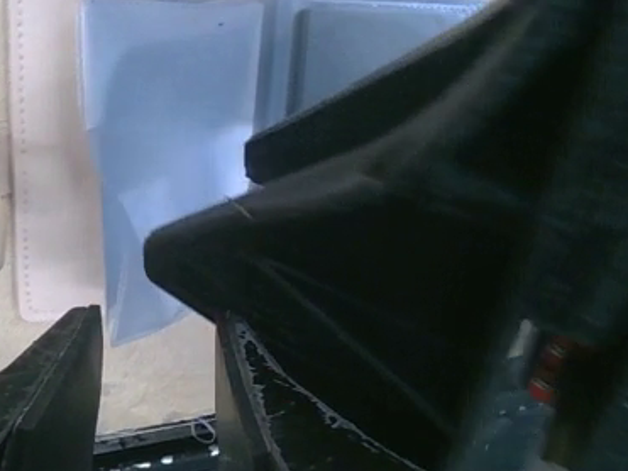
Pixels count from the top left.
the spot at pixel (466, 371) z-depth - 5 in
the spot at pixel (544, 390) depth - 5 in
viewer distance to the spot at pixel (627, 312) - 4 in
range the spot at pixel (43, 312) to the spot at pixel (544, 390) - 6 in
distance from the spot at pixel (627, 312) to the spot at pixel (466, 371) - 1 in
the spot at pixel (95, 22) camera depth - 8 in
